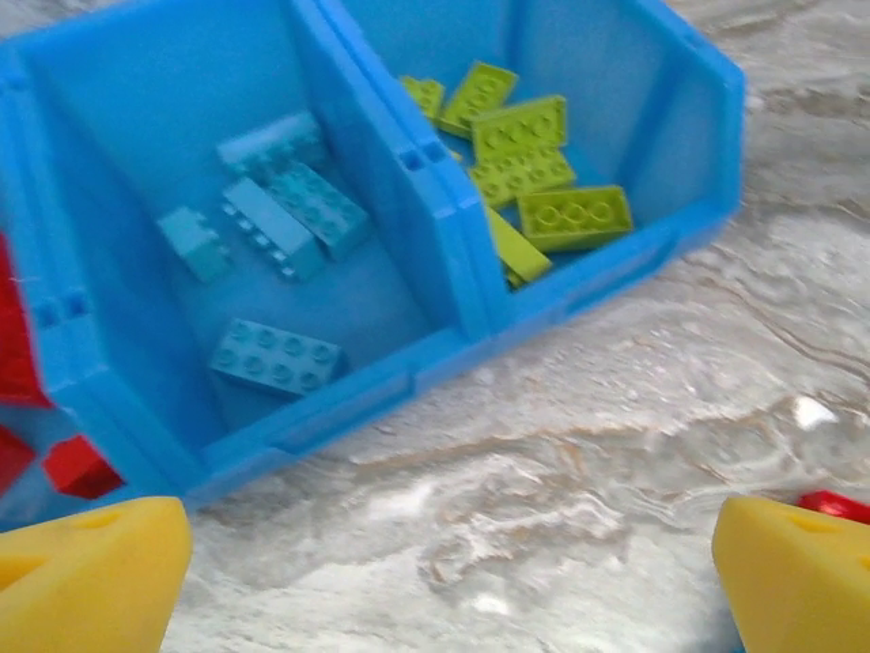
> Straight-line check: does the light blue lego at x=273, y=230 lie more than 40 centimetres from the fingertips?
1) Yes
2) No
2)
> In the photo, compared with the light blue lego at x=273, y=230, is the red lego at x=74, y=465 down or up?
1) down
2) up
1)
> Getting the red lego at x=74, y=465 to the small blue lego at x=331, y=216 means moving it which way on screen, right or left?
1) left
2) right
2)
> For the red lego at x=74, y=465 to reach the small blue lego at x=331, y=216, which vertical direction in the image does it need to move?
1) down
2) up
2)
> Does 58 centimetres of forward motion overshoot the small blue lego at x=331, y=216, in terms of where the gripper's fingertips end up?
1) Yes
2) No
1)
